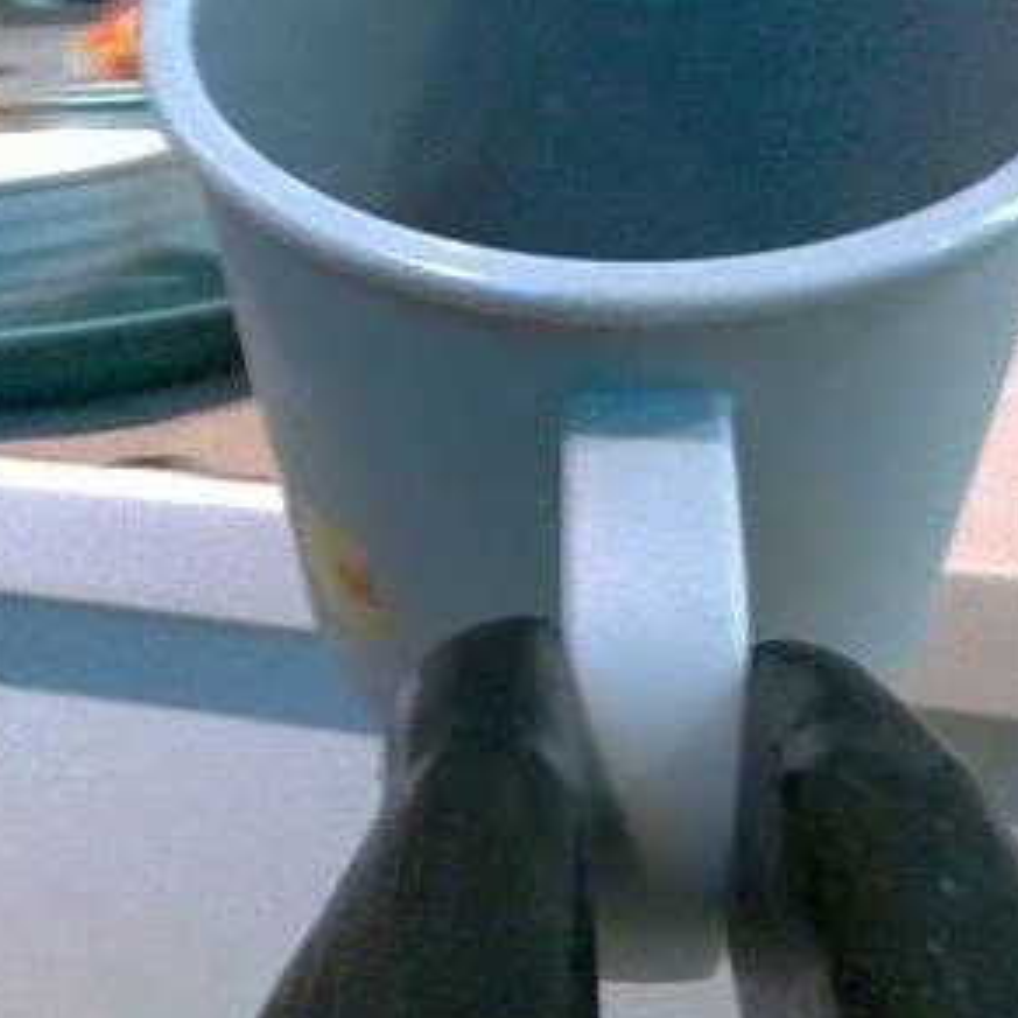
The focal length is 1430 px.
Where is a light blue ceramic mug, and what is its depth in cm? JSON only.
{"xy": [641, 124], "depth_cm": 15.9}
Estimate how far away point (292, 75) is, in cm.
13.4
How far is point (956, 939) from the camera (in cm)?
6.3
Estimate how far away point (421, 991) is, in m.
0.062
